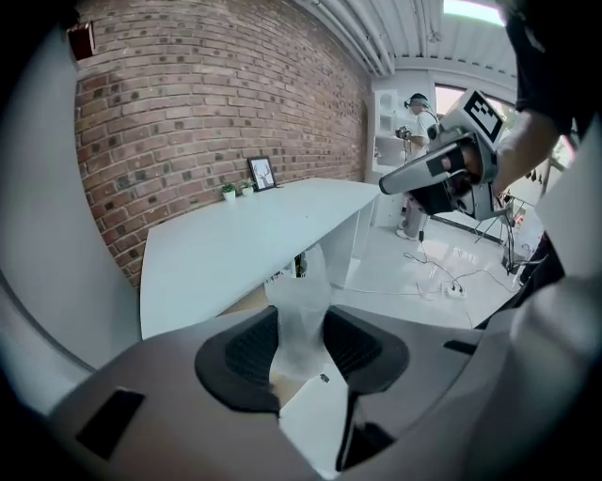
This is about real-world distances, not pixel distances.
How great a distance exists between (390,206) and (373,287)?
1313 millimetres

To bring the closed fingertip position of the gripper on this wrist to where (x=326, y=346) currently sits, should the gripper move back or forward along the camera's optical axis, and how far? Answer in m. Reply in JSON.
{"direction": "back", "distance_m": 0.022}

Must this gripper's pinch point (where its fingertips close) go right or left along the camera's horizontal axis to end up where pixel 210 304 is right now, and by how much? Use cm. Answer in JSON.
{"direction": "left", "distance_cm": 14.5}

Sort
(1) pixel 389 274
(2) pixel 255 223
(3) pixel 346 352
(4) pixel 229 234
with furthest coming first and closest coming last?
1. (1) pixel 389 274
2. (2) pixel 255 223
3. (4) pixel 229 234
4. (3) pixel 346 352

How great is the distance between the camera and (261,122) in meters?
0.694

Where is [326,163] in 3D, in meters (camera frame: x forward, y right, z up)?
(1.354, 0.264, 0.790)

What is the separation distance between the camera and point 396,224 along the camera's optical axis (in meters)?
1.871

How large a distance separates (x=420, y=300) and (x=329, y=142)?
167.4 cm

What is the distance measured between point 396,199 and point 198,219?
217.4 cm

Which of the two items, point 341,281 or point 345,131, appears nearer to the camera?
point 341,281

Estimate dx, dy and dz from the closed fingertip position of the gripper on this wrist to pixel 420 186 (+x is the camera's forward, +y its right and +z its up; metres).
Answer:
(0.027, 0.138, 0.119)

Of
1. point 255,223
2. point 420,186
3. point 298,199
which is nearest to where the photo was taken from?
point 420,186

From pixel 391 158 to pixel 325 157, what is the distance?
134.4cm

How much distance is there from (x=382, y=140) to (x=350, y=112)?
0.690 m

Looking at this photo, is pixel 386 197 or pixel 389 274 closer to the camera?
pixel 389 274

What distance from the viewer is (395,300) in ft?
3.031

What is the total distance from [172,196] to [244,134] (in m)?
0.497

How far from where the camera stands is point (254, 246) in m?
0.312

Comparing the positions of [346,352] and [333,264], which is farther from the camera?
[333,264]

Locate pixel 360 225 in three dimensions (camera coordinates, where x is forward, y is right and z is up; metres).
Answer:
(1.092, 0.479, 0.114)

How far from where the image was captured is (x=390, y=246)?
58.42 inches

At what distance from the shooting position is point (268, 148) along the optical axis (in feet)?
2.641

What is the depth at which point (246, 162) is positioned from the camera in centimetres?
73.3

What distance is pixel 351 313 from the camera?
8.1 cm

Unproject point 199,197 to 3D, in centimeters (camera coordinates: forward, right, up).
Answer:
(60.2, -50.2, 21.0)

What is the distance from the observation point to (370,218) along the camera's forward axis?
3.395 feet

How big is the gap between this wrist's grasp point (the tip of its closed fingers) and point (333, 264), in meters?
0.978
